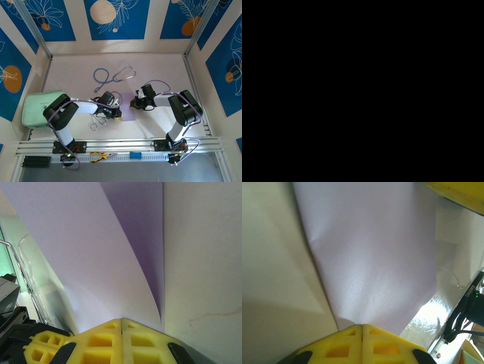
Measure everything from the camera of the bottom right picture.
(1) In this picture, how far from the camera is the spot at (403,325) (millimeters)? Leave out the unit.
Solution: 141
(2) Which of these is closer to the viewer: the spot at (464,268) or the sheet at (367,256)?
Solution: sheet at (367,256)
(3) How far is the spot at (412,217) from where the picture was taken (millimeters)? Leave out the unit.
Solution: 97
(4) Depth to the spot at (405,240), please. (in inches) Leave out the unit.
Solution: 3.9
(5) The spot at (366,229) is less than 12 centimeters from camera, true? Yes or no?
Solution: Yes.
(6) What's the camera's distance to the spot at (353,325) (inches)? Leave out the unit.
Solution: 3.5
